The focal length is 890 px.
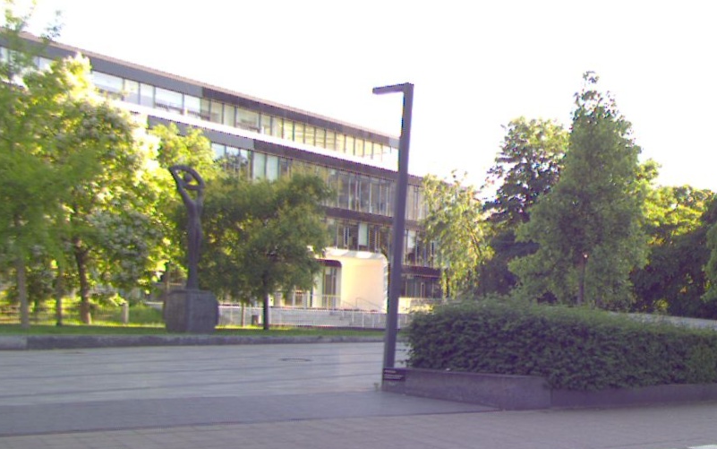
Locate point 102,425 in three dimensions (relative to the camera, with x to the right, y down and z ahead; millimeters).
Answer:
(-2559, 1963, 9265)

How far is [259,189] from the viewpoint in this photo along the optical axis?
30.1 m

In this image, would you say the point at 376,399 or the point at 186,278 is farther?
the point at 186,278

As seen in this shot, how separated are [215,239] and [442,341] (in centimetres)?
1973

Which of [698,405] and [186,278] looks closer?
[698,405]

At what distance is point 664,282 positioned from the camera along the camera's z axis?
5244 centimetres

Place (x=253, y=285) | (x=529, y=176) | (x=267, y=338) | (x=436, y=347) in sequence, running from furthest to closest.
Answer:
(x=529, y=176), (x=253, y=285), (x=267, y=338), (x=436, y=347)

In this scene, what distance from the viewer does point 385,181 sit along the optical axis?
75.0m

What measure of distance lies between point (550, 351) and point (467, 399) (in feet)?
4.37

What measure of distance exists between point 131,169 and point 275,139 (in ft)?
114

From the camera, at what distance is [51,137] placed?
93.0ft

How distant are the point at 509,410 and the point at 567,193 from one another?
413 inches

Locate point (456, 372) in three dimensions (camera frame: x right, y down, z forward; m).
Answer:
(1.40, 2.01, 12.45)

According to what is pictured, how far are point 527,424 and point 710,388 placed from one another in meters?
5.30

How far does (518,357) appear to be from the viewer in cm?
1239

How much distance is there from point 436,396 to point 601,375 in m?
2.39

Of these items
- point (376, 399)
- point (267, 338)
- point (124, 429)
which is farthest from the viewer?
point (267, 338)

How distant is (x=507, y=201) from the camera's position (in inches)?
2283

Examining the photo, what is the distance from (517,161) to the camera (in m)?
58.6

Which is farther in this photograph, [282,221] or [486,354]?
[282,221]

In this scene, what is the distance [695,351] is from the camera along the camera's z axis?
13.5 meters

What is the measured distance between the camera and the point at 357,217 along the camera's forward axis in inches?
2861

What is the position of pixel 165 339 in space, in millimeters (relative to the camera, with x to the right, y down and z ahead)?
(-5002, 2935, 24073)
